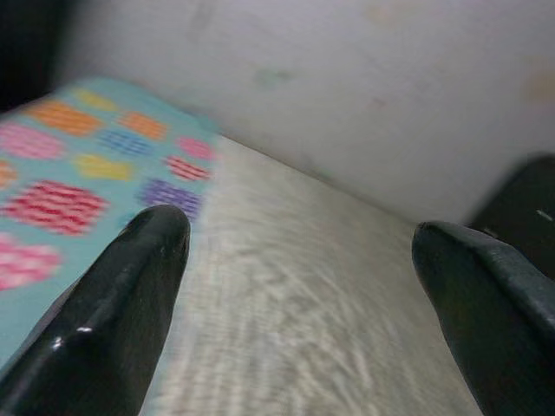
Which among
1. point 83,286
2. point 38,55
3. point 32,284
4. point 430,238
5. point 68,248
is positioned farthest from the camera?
point 38,55

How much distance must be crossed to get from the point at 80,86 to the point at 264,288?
789 mm

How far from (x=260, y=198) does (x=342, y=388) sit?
0.57 meters

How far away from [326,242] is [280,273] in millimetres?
268

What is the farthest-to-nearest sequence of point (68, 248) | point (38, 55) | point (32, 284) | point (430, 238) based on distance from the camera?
1. point (38, 55)
2. point (68, 248)
3. point (32, 284)
4. point (430, 238)

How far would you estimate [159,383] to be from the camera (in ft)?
1.44

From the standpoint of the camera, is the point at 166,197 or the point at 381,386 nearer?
the point at 381,386

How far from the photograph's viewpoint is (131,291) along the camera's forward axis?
2.50 inches

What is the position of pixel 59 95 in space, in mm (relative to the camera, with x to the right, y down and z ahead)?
(-567, -288, 890)

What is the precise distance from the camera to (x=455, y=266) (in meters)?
0.08

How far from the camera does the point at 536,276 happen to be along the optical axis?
0.215ft

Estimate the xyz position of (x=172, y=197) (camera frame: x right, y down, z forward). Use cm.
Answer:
(-24.8, -2.6, 79.5)

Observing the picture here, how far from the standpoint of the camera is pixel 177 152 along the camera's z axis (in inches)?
38.43

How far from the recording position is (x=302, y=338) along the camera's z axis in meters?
0.63

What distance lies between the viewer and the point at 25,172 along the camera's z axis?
0.62 m

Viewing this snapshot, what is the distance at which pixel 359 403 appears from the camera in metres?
0.57

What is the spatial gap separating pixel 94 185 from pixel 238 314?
382 millimetres

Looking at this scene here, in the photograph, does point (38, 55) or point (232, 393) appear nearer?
point (232, 393)

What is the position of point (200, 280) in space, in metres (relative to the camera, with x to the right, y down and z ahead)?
(-0.144, 0.128, 0.627)

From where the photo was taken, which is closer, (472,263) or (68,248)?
(472,263)

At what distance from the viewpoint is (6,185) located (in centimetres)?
57.8

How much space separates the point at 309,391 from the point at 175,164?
63.5cm

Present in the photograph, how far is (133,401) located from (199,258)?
2.017 ft
